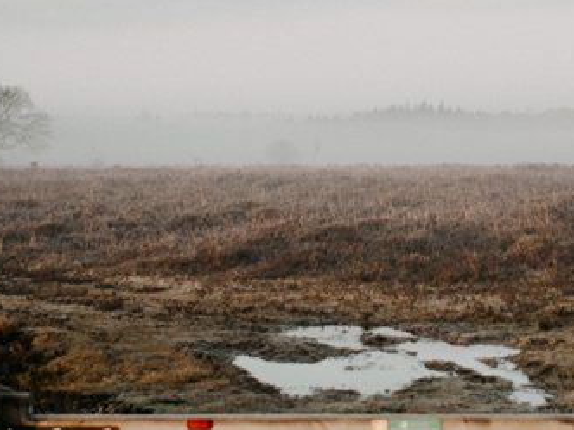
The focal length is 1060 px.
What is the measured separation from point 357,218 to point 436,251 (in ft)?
18.9

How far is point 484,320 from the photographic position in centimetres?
1770

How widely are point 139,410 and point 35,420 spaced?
5381 mm

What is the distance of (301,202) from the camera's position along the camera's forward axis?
1503 inches

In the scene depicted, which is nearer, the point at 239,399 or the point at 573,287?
the point at 239,399

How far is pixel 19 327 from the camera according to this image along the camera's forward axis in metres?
16.2

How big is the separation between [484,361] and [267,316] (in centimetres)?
514

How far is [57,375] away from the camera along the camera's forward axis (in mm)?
13817

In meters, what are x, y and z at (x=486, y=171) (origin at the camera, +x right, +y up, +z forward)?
(11.19, 2.42, 58.20)

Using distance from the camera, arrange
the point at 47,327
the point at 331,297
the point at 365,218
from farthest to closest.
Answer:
the point at 365,218
the point at 331,297
the point at 47,327

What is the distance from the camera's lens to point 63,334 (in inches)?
623

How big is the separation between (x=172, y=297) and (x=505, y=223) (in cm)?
1184

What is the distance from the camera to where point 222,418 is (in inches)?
230

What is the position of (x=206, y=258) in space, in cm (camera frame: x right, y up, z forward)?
(-192, -106, 2620)

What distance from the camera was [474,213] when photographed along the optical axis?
31.5 metres

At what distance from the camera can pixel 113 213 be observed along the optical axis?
121 ft

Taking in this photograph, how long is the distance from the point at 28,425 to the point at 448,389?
7.30 metres

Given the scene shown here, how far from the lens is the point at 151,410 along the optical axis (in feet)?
37.4

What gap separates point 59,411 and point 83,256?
17.1 meters

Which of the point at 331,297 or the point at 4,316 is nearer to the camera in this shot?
the point at 4,316

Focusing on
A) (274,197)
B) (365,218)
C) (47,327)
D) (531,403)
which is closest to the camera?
(531,403)

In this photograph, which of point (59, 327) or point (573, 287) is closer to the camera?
point (59, 327)

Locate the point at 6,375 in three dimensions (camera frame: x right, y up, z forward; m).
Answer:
(-3.52, -2.04, 13.84)
